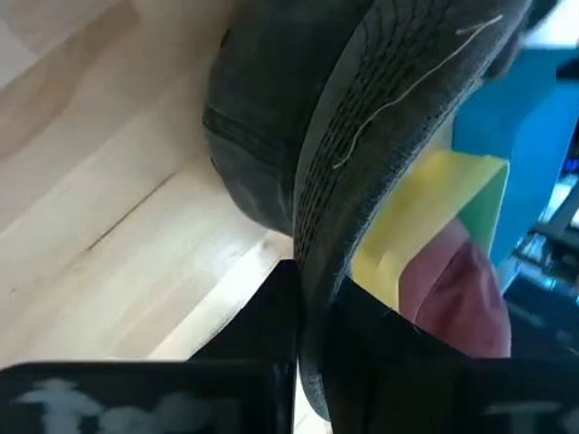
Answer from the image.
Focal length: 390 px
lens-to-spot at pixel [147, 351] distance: 267 mm
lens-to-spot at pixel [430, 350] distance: 62 mm
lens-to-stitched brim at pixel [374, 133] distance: 76 mm
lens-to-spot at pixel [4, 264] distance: 181 mm
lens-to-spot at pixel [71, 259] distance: 202 mm
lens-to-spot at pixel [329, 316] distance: 81 mm
